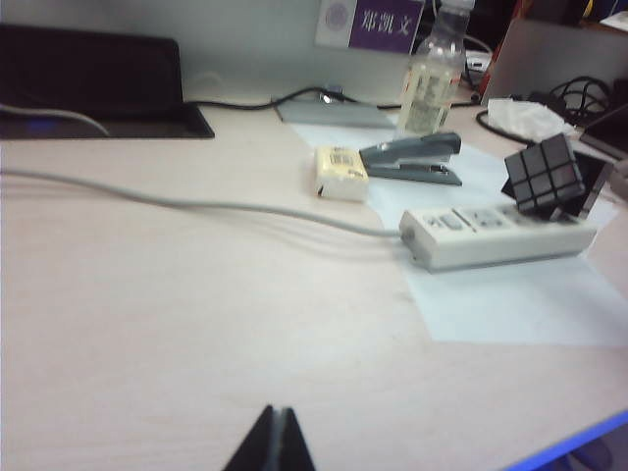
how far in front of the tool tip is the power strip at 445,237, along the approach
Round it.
about 10 inches

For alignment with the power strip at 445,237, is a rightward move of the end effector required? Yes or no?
yes

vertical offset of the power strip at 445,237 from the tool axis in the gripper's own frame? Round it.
down: 4 inches

